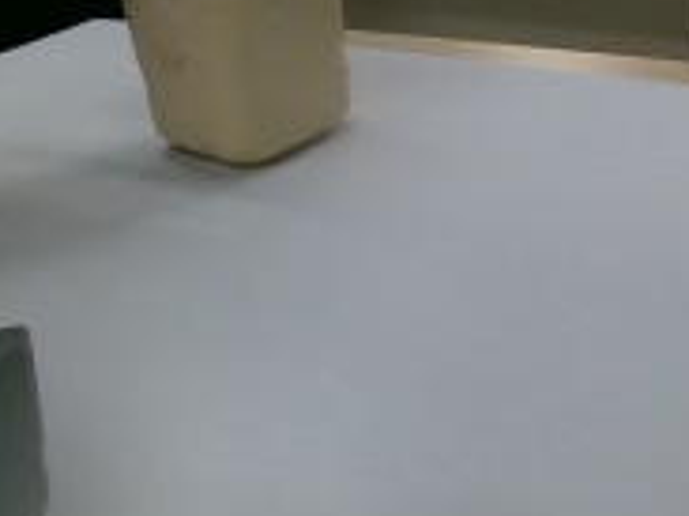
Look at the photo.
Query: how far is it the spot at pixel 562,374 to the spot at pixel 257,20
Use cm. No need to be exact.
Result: 21cm
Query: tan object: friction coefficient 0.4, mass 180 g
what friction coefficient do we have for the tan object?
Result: The tan object's friction coefficient is given as 0.4.
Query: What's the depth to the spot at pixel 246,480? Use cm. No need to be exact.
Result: 21cm
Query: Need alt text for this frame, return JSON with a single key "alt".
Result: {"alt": "Blurry close view of a pale surface with the lower part of a tan, rounded-corner object near the top"}
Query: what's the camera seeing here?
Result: A mostly bare, pale grey-white surface with a tan block-like object cut off at the top and a dark grey-green shape at the left edge.
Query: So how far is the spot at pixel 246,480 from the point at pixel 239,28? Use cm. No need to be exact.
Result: 21cm
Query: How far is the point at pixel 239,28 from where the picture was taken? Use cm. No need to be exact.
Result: 35cm
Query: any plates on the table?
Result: No, no plates in view.
